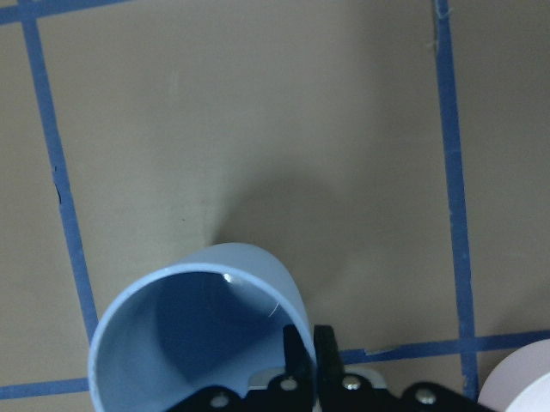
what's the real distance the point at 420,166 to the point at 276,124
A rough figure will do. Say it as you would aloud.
Nine centimetres.
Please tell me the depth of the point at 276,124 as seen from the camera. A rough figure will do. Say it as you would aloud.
Twenty-four centimetres.
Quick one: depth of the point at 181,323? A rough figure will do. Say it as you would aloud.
Twenty-one centimetres.
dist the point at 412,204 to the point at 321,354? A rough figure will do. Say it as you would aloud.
Fourteen centimetres.
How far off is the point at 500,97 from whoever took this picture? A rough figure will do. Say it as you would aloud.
Twenty-three centimetres.
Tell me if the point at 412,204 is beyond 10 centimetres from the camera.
Yes.
